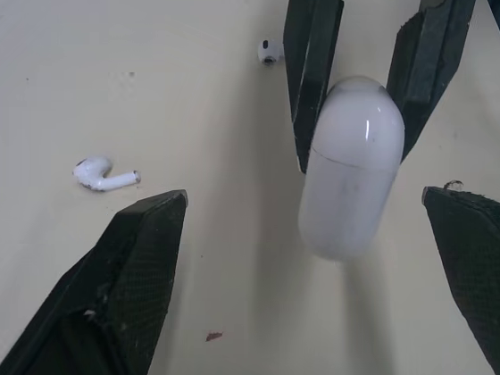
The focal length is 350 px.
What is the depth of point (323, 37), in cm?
9.2
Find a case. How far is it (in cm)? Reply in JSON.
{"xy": [351, 168], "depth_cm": 7.5}
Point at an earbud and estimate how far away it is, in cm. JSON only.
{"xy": [95, 178], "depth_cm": 17.1}
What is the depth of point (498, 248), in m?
0.068
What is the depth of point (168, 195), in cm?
9.5
